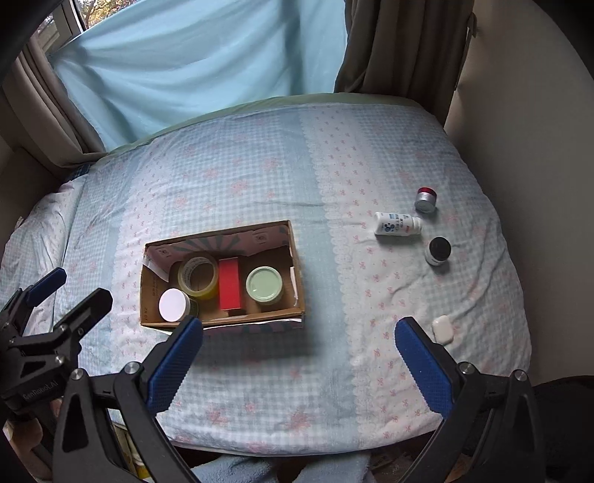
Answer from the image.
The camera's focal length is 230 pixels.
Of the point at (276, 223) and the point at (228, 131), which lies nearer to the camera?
point at (276, 223)
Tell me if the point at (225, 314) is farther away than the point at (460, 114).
nope
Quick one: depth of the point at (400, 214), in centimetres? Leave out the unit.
45.2
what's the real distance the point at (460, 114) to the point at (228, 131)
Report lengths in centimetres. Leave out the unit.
91.2
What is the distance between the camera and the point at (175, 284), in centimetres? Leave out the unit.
46.3
